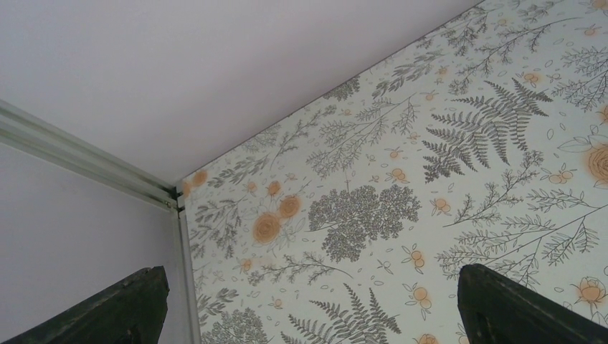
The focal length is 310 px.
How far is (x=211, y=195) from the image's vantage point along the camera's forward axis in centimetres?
46.4

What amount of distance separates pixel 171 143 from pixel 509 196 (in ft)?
1.42

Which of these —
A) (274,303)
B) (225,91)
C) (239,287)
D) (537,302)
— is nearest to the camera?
(537,302)

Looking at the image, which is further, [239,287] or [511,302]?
[239,287]

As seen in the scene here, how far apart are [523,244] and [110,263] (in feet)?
1.48

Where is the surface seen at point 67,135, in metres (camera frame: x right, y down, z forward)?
(-0.299, -0.045, 0.386)

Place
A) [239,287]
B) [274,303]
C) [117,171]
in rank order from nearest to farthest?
[274,303], [239,287], [117,171]

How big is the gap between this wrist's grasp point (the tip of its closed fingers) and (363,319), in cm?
25.0

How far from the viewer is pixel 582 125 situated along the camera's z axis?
0.30 meters

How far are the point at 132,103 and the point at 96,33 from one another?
94mm

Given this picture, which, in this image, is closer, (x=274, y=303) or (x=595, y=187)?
(x=595, y=187)

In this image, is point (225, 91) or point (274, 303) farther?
point (225, 91)

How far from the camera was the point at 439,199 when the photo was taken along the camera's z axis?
1.081ft

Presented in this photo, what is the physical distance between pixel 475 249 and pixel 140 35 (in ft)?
1.30

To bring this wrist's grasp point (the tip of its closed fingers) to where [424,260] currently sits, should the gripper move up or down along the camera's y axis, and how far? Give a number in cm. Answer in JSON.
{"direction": "down", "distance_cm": 5.5}

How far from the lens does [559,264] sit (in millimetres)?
265

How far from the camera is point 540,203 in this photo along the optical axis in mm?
290

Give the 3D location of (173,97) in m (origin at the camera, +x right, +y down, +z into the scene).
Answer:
(-0.167, -0.093, 0.391)

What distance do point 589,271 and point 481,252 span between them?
7.8cm

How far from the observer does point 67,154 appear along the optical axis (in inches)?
15.08

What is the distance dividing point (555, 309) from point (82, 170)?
48.2 centimetres

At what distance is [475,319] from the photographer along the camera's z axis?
0.279ft

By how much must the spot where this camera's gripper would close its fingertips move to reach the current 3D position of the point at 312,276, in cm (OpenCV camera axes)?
(0.7, 8.5, 25.5)

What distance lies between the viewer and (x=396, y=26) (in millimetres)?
414

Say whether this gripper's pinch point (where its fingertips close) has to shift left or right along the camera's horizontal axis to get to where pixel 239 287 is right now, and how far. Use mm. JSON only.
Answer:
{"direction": "left", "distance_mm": 83}

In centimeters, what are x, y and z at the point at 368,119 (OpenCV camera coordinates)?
(8.3, -6.8, 40.9)

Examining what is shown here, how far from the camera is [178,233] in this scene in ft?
1.57
